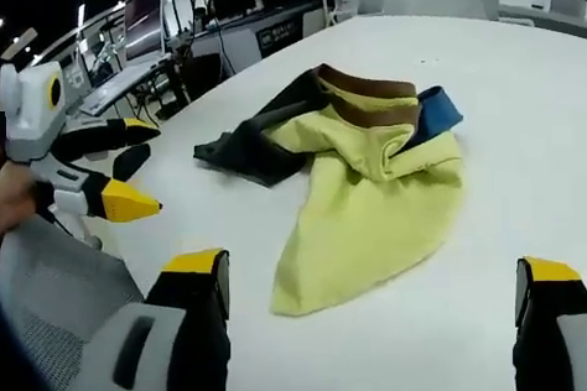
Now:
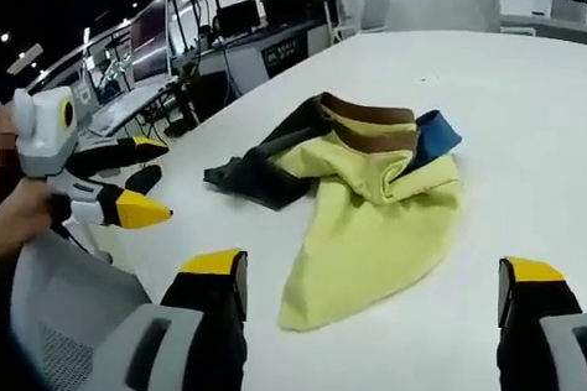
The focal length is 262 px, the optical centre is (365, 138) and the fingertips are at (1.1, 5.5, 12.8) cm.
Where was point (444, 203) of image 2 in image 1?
[446, 181]
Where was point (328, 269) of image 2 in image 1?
[324, 249]
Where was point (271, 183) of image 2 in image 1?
[264, 159]
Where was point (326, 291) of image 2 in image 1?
[321, 273]
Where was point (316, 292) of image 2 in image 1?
[311, 274]
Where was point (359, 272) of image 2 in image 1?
[357, 253]
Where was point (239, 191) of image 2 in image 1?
[230, 167]
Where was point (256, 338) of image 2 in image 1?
[247, 324]
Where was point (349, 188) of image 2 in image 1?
[346, 164]
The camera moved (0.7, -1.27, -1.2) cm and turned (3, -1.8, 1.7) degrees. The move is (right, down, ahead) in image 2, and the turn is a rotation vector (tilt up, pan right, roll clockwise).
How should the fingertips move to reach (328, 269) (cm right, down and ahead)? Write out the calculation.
Same point in image 1: (324, 249)
Lens distortion: too large to triangulate
Estimated depth ≈ 19.7 cm
Right of the camera ≈ -3.1 cm
Down from the camera ≈ 10.9 cm
From the fingertips = (right, down, depth) - fingertips = (-3.1, 10.9, 19.7) - (1.1, 5.5, 12.8) = (-4.2, 5.4, 6.9) cm
Would the fingertips close on that exact spot? no
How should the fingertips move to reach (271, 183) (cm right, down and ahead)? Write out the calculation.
Same point in image 1: (264, 159)
Lens distortion: small
With the camera's turn undone = (264, 159) rotated by (-3, 1.8, -1.7) degrees = (274, 175)
Disparity in y = 175 - 183 = -8 px, too small to triangulate
Estimated depth ≈ 28.7 cm
Right of the camera ≈ -10.9 cm
Down from the camera ≈ 5.2 cm
From the fingertips = (right, down, depth) - fingertips = (-10.9, 5.2, 28.7) - (1.1, 5.5, 12.8) = (-12.0, -0.3, 15.9) cm
Would the fingertips close on that exact spot? no
